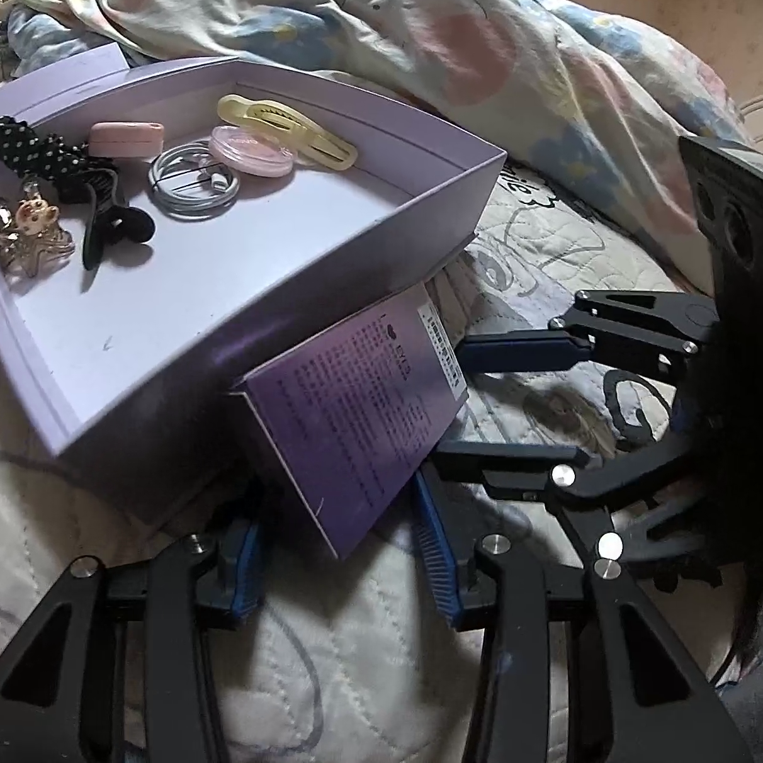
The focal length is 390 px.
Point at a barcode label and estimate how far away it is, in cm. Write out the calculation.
Position in the image: (442, 350)
Edge pixels: (424, 304), (462, 394)
Size in the image = √((462 - 424)² + (394 - 304)²) = 98 px
Real size ≈ 3.6 cm
Depth = focal length · real size / size in the image = 390 · 3.6 / 98 = 14.3 cm
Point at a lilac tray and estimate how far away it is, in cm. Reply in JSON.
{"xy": [282, 298], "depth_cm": 8.6}
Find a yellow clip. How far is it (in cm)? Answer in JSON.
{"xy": [282, 128], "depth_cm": 21.2}
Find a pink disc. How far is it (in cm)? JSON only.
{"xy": [250, 150], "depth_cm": 19.5}
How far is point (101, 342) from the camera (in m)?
0.13
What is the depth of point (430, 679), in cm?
8.5
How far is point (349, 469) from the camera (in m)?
0.09
